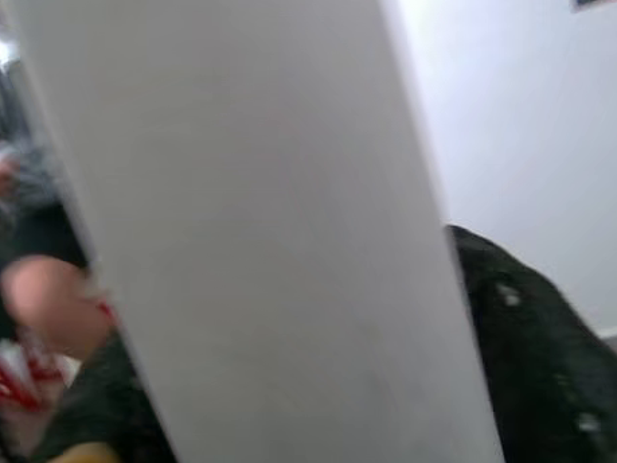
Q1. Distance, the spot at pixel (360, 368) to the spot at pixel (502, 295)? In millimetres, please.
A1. 23 mm

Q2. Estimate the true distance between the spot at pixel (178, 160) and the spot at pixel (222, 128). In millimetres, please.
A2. 6 mm

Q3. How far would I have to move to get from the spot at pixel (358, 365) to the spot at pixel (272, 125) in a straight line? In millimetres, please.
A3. 26 mm

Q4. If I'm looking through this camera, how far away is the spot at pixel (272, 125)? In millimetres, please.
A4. 56 mm

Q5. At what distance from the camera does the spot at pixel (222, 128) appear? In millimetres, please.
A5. 56 mm

